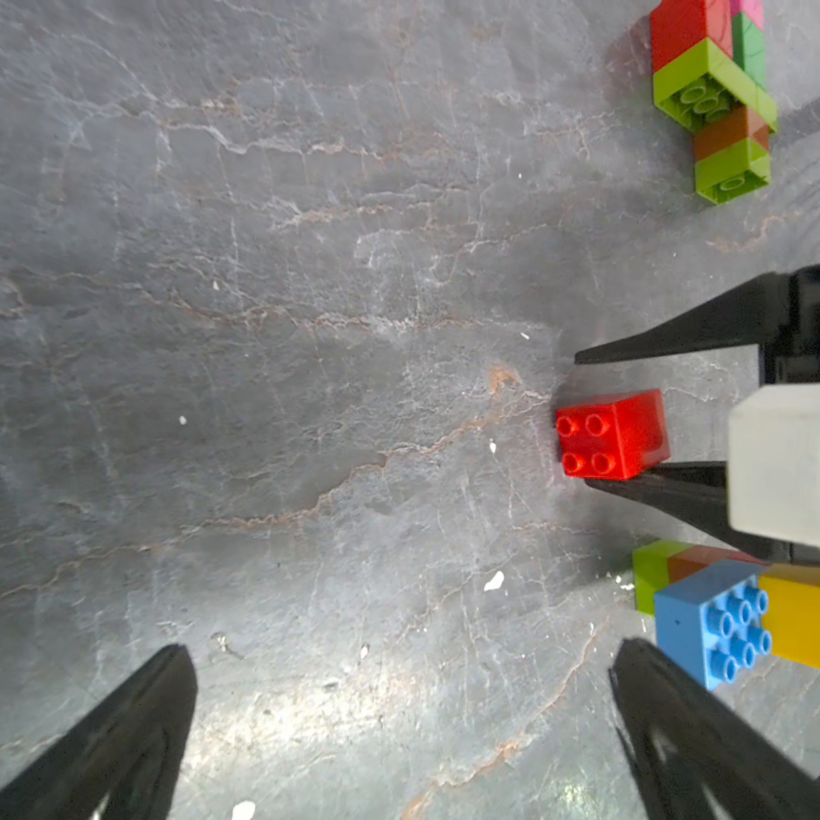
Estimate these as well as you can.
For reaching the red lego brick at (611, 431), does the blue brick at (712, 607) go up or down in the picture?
up

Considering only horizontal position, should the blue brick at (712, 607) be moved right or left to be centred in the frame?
left

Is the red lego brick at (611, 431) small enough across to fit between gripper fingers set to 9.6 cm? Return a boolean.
true

